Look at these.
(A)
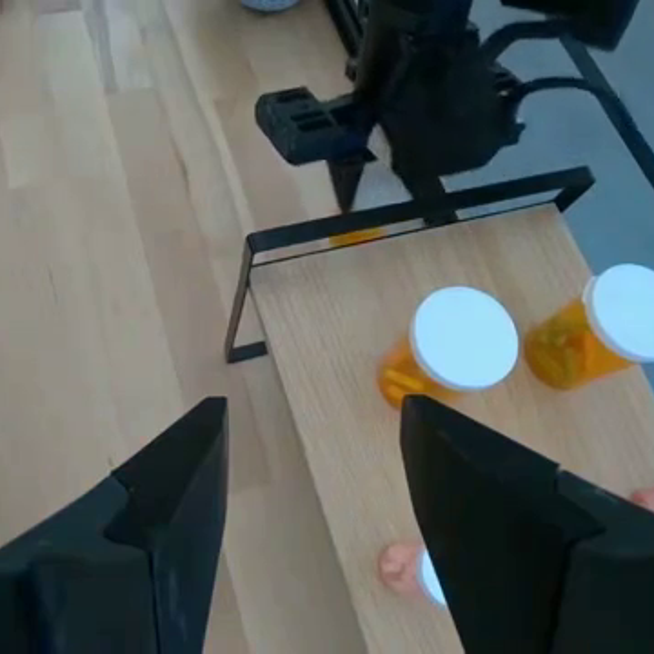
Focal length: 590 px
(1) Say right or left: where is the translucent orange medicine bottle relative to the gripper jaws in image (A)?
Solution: Right
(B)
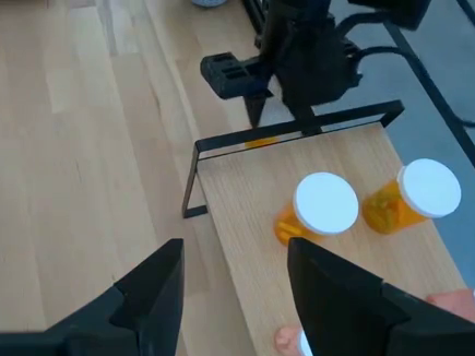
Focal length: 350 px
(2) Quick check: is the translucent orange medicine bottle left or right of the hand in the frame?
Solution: Right
